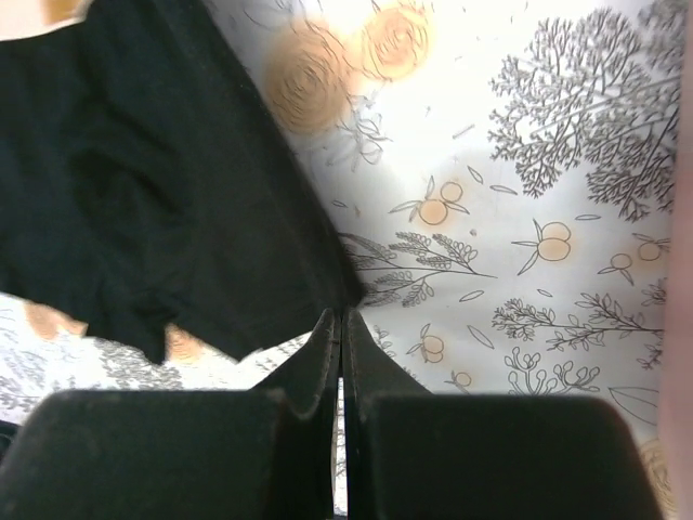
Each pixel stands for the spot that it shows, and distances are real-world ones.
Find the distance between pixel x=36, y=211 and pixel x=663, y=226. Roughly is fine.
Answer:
34 centimetres
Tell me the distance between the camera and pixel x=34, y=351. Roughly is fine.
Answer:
35 centimetres
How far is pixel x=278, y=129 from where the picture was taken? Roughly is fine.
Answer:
19 centimetres
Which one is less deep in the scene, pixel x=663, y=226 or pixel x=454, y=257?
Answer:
pixel x=663, y=226
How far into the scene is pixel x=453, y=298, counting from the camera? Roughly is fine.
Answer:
18 centimetres
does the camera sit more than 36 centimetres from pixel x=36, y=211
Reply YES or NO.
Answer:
NO
